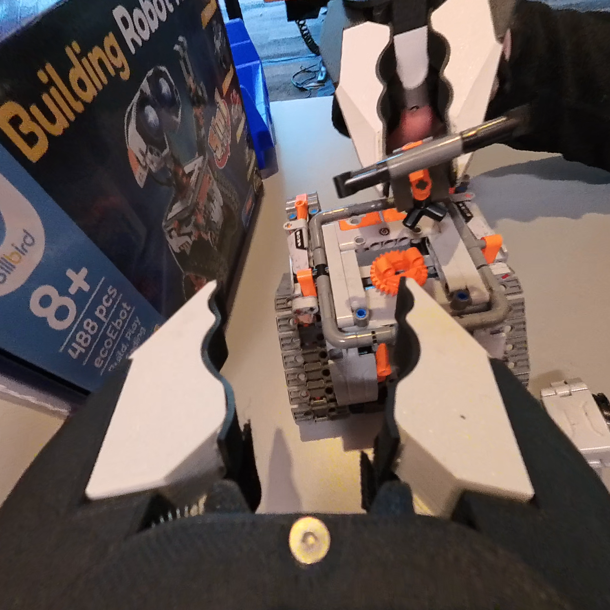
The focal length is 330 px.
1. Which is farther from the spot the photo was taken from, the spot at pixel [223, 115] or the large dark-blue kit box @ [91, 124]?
The spot at pixel [223, 115]
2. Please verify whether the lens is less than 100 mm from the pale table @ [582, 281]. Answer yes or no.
No
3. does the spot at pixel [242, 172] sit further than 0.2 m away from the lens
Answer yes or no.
Yes
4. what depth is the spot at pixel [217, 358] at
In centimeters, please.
10.5 cm
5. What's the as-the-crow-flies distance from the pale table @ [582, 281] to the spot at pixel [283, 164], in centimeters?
35.1 cm
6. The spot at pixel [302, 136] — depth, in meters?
0.468 m
